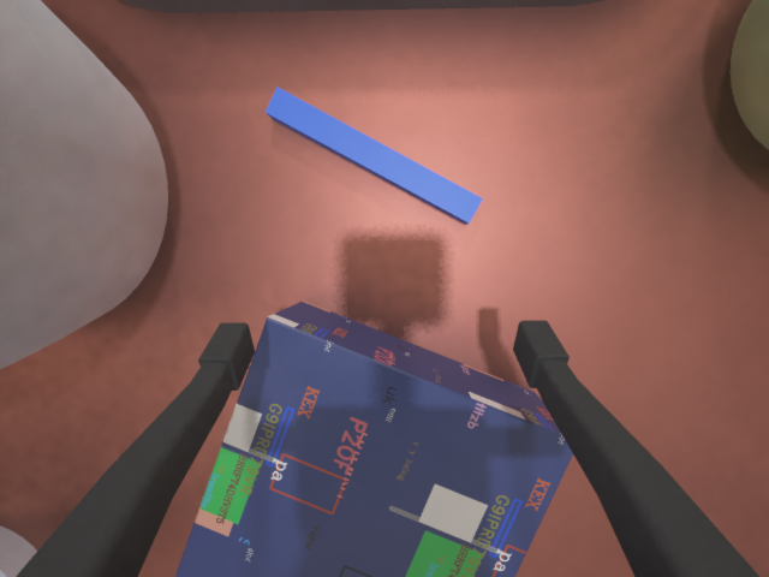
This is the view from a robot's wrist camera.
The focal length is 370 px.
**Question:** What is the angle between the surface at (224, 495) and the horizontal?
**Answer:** ~0°

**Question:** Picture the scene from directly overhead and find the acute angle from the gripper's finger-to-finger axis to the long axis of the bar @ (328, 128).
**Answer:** ~29°

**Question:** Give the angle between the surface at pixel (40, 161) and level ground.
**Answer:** ~83°

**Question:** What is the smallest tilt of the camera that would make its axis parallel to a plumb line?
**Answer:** ~6°

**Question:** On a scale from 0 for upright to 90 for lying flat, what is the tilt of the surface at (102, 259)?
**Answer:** ~10°

